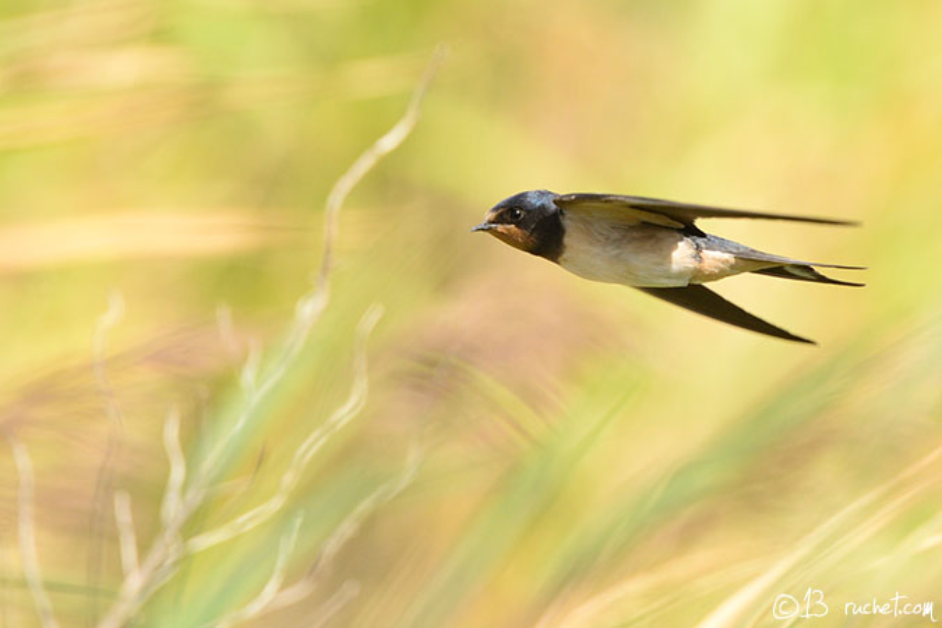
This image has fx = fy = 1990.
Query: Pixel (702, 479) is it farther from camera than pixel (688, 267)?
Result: yes
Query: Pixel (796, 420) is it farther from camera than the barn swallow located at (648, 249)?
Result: yes
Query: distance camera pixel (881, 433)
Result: roughly 104.5 cm
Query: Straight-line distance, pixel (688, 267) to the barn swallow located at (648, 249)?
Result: roughly 2.2 cm
